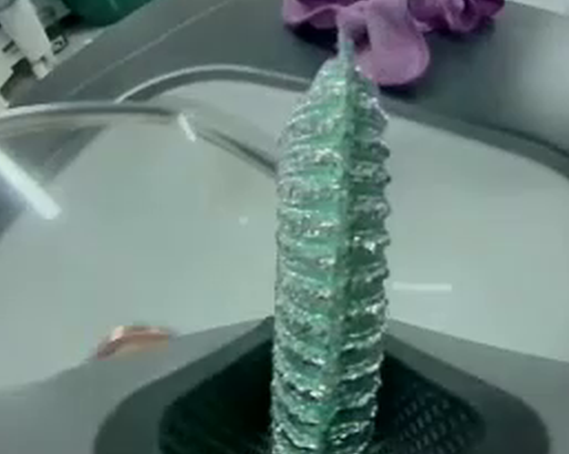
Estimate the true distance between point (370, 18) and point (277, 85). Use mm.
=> 69
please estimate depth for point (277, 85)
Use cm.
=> 18.9
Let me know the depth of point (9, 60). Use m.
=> 1.409
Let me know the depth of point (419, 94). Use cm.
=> 16.7
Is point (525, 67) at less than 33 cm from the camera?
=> yes
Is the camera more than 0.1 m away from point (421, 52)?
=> yes
